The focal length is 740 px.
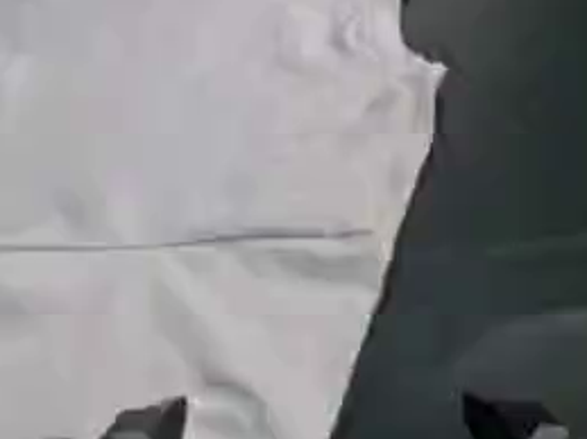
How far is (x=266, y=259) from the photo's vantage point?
32.6 cm

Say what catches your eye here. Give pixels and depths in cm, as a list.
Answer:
- shirt (64,148): 41.2 cm

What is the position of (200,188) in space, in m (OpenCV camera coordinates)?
(-0.047, -0.015, 0.374)

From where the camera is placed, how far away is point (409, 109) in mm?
428

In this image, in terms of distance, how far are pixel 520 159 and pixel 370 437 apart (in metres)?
0.199

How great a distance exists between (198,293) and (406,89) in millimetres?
207

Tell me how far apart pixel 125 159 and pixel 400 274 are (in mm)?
168

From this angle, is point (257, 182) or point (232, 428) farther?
point (257, 182)

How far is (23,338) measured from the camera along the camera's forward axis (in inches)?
11.37

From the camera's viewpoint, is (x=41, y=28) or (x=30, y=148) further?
(x=41, y=28)

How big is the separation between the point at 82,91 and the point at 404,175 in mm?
217

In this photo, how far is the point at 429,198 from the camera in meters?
0.365

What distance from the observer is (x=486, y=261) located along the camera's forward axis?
326 mm

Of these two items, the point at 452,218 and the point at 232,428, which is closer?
the point at 232,428

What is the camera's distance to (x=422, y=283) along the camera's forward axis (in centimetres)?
31.6

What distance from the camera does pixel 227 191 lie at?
37.1 centimetres

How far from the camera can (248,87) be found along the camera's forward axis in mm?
456

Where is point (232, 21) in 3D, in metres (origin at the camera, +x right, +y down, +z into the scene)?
(-0.044, -0.141, 0.531)
